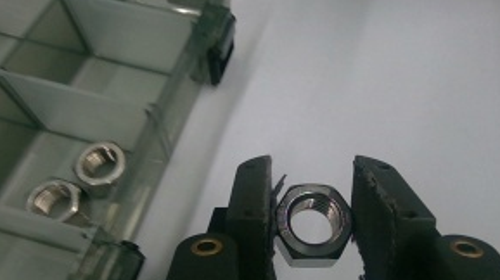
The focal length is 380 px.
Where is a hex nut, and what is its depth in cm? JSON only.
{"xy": [54, 201], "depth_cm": 15.8}
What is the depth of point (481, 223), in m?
0.18
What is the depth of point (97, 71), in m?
0.19
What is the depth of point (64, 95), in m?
0.14
